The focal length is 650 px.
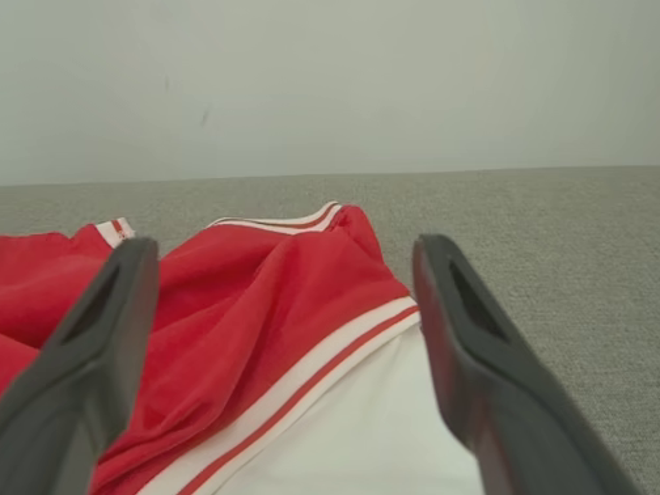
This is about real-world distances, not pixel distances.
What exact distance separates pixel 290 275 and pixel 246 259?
29 millimetres

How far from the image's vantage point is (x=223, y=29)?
0.541m

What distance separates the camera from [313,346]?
0.275m

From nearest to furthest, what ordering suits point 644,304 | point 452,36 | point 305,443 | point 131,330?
point 131,330 → point 305,443 → point 644,304 → point 452,36

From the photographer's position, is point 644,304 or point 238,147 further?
point 238,147

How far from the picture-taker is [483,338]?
8.8 centimetres

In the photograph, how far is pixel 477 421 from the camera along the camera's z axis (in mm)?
83

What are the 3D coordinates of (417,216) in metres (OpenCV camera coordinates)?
(0.054, -0.019, 0.404)

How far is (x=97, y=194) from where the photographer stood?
44.6cm

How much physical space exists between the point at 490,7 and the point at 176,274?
0.374 m

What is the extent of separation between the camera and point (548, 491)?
0.070 m

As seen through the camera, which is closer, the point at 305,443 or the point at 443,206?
the point at 305,443

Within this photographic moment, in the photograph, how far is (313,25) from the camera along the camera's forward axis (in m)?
0.538

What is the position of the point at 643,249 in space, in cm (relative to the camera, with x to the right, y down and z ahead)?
(17.4, 0.1, 36.6)

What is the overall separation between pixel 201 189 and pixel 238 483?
0.861 ft

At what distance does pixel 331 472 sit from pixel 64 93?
47.2cm

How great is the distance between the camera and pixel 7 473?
69mm
